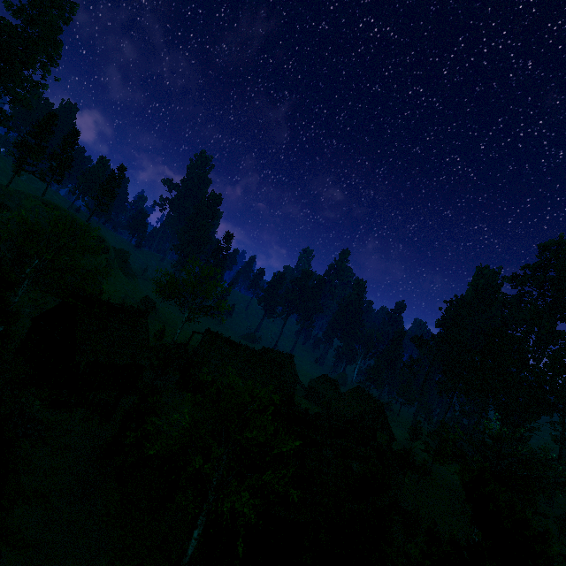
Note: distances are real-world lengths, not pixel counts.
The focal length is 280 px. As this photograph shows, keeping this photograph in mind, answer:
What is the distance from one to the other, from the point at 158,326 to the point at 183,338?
568 centimetres

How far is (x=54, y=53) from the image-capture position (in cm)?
5912

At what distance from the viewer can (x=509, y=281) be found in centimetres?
7925

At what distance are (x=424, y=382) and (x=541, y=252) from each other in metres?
47.6

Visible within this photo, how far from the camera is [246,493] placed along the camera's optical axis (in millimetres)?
11242

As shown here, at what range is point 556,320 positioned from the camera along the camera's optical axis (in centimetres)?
6869

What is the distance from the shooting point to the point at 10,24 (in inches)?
2238

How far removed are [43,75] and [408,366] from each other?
108887 mm

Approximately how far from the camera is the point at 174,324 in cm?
7138

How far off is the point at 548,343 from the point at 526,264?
21981 millimetres

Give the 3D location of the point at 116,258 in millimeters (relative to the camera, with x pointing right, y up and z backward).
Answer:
(-42412, 6188, -72000)

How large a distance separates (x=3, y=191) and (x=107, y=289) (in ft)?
75.3

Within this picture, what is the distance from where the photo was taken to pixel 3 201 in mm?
46312

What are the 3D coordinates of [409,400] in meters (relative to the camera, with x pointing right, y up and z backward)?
(35.06, -32.37, -78.19)

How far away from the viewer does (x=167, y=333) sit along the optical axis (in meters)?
58.8

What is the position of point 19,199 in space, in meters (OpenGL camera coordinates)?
(-47.31, 14.98, -50.72)

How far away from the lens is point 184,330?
70.9 m
